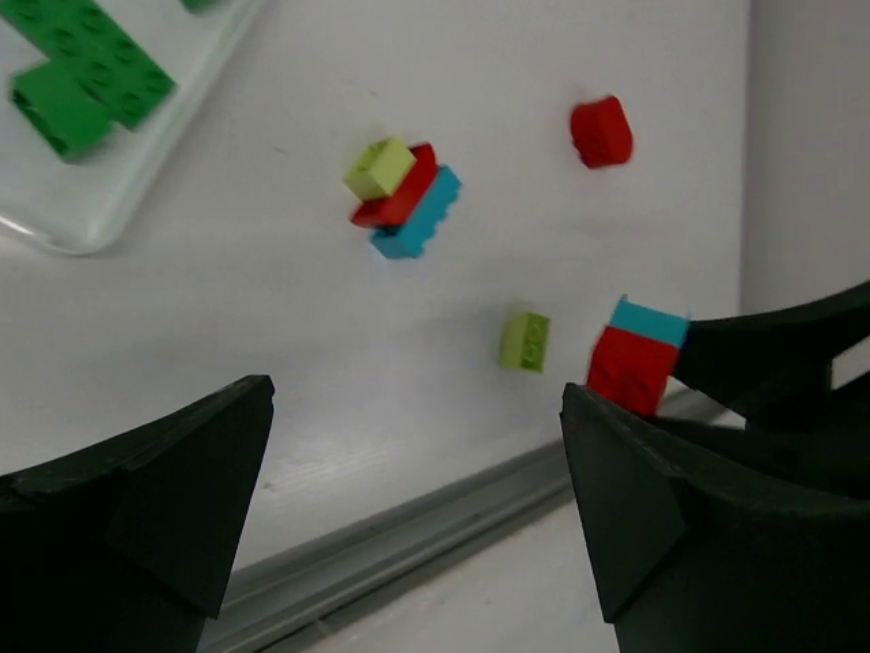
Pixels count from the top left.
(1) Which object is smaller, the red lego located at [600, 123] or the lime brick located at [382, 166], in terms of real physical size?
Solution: The lime brick
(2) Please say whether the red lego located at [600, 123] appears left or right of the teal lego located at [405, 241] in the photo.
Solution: Right
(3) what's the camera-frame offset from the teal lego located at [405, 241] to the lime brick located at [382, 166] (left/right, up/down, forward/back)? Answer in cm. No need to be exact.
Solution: 1 cm to the left / 4 cm up / 1 cm back
